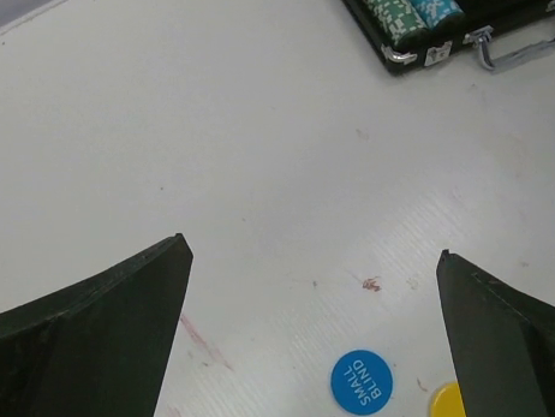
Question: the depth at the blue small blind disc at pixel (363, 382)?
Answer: 37.4cm

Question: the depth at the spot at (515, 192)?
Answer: 42.7cm

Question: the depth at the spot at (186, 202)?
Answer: 45.4cm

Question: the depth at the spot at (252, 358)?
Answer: 39.4cm

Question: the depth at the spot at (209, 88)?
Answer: 50.1cm

